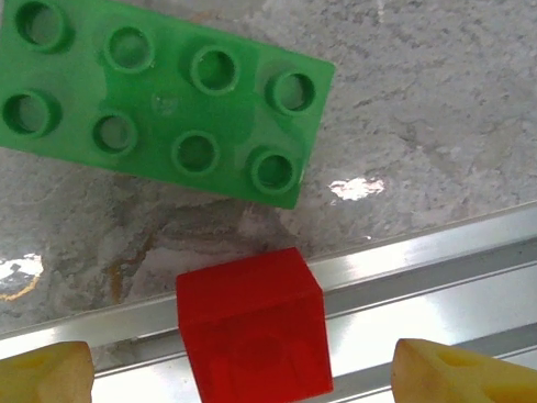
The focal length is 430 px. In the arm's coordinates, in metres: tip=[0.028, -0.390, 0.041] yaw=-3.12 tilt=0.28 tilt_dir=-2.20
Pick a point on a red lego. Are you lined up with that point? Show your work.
Red lego: at (252, 316)
Spot straight below the gripper: (237, 356)
Gap right in the picture ≈ 0.003 m
Gap up in the picture ≈ 0.010 m
Picture right, in the arm's axes = (cos(yaw), sin(yaw)) = (cos(-3.12), sin(-3.12)) = (-1.000, -0.022)
Picture up, in the arm's axes = (-sin(yaw), cos(yaw)) = (0.022, -1.000)
Move = gap right × picture right + gap up × picture up = 0.003 × (-1.000, -0.022) + 0.010 × (0.022, -1.000) = (-0.003, -0.010) m
Goal = tip + move = (0.028, -0.390) + (-0.003, -0.010) = (0.025, -0.400) m
Length of the move = √((-0.003)² + (-0.010)²) = 0.010 m
Lined up (within 0.02 m)? 0.010 < 0.02, so yes
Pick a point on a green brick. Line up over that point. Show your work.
Green brick: at (110, 85)
Spot straight below the gripper: (237, 356)
Gap right in the picture ≈ -0.024 m
Gap up in the picture ≈ 0.059 m
Picture right, in the arm's axes = (cos(yaw), sin(yaw)) = (cos(-3.12), sin(-3.12)) = (-1.000, -0.022)
Picture up, in the arm's axes = (-sin(yaw), cos(yaw)) = (0.022, -1.000)
Move = gap right × picture right + gap up × picture up = -0.024 × (-1.000, -0.022) + 0.059 × (0.022, -1.000) = (0.025, -0.058) m
Goal = tip + move = (0.028, -0.390) + (0.025, -0.058) = (0.053, -0.448) m
Length of the move = √(0.025² + (-0.058)²) = 0.063 m
Lined up before the move (within 0.02 m)? 0.063 ≥ 0.02, so no
